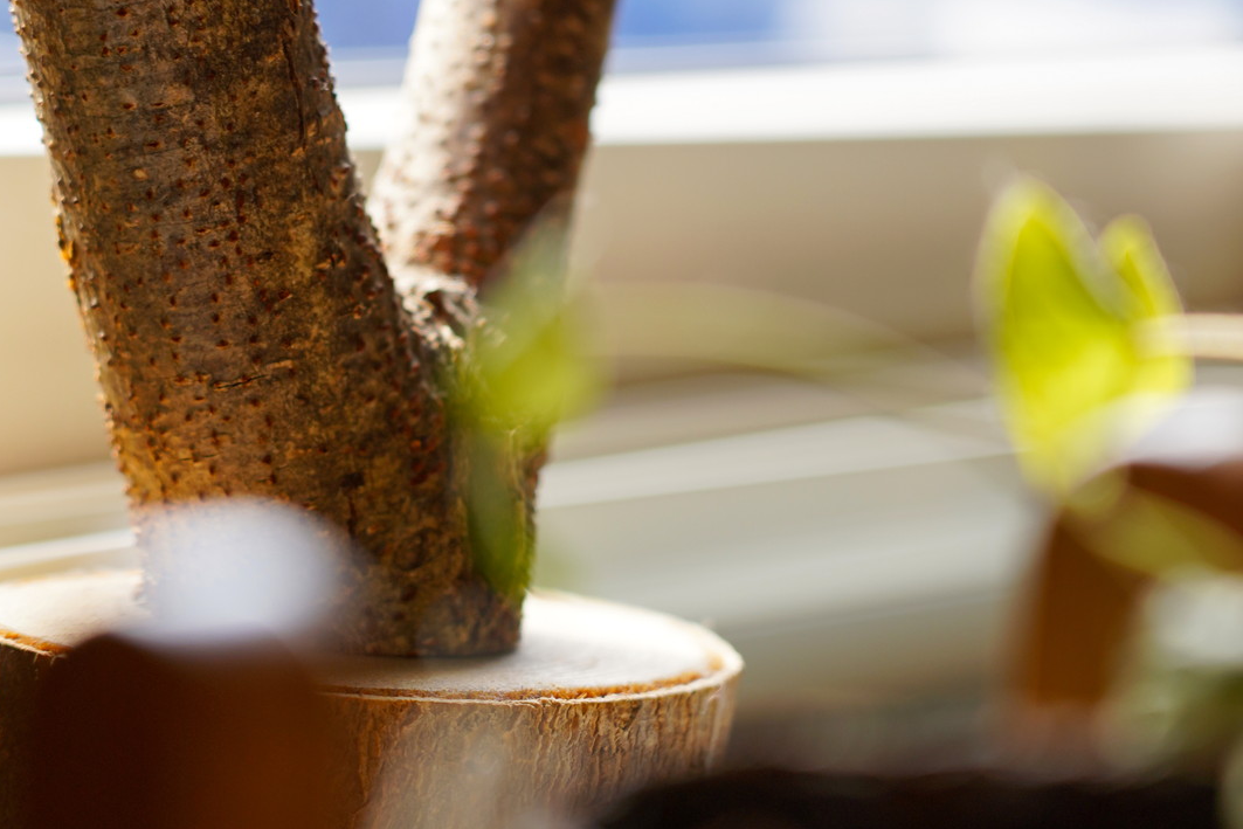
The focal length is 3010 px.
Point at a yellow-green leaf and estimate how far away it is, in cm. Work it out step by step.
Location: (1074, 332)
Endpoints: (1044, 185), (1093, 469)
Apparent span = sqrt((1093 - 1044)^2 + (469 - 185)^2) = 288 px
Real span ≈ 3.1 cm
Depth = focal length * real span / apparent span = 3010 * 3.1 / 288 = 32.4 cm
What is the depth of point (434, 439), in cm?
33.0
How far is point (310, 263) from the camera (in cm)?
31.3
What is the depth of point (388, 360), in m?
0.323
